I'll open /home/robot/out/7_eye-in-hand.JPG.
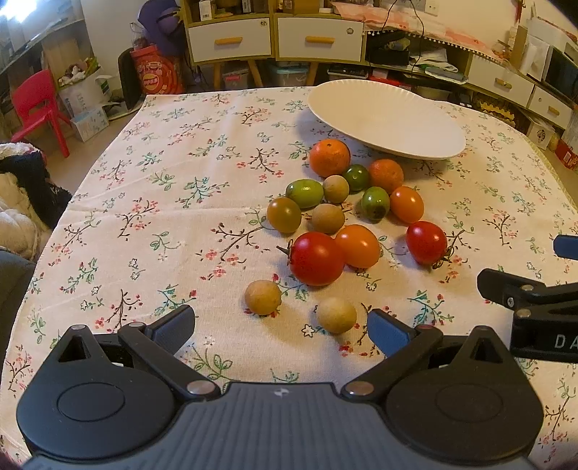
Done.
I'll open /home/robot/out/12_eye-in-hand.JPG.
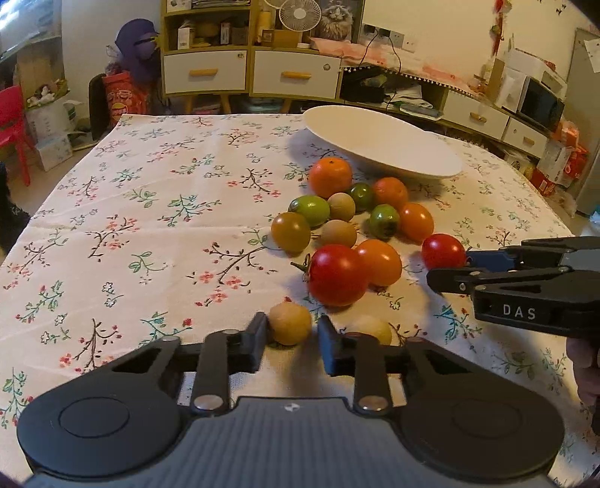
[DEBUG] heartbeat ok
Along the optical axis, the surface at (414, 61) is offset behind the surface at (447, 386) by 935 mm.
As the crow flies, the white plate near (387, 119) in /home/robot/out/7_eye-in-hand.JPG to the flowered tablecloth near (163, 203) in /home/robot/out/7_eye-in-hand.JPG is 320 mm.
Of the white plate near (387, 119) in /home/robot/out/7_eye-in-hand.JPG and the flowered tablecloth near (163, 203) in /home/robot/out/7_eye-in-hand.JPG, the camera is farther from the white plate.
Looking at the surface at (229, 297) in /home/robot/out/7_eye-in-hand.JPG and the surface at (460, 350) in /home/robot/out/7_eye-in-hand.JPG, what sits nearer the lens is the surface at (460, 350) in /home/robot/out/7_eye-in-hand.JPG.
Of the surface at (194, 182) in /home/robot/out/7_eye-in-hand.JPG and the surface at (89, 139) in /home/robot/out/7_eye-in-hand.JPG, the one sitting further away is the surface at (89, 139) in /home/robot/out/7_eye-in-hand.JPG.
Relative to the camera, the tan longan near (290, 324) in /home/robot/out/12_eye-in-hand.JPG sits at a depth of 149 mm.
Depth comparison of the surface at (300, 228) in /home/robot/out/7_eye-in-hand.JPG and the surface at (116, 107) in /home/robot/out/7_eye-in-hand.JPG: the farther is the surface at (116, 107) in /home/robot/out/7_eye-in-hand.JPG.
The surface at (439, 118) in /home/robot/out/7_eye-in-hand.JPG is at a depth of 305 mm.
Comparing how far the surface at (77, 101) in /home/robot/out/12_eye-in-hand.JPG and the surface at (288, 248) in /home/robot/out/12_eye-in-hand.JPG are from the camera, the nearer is the surface at (288, 248) in /home/robot/out/12_eye-in-hand.JPG.
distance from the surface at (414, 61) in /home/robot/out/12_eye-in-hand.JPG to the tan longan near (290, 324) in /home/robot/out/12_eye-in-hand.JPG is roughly 1416 mm
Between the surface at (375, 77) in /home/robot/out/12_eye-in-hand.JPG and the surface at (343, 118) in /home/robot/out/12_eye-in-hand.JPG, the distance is 906 mm.
